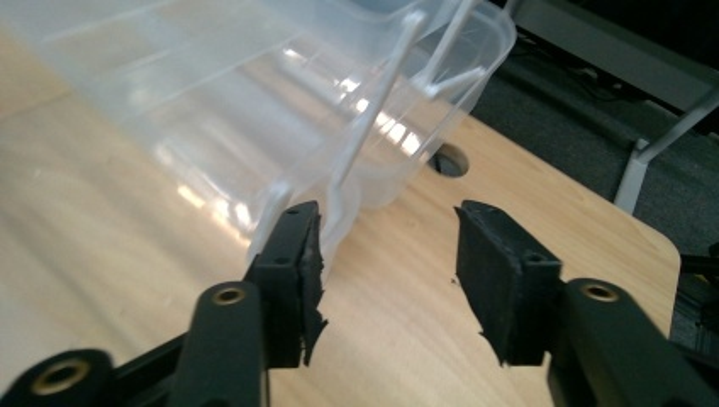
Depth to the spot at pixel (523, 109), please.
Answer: around 158.3 cm
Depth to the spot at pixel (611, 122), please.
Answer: around 164.2 cm
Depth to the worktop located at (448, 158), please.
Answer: around 39.6 cm
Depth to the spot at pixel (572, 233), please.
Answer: around 36.8 cm
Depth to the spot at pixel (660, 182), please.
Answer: around 147.3 cm
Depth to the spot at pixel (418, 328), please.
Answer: around 28.4 cm
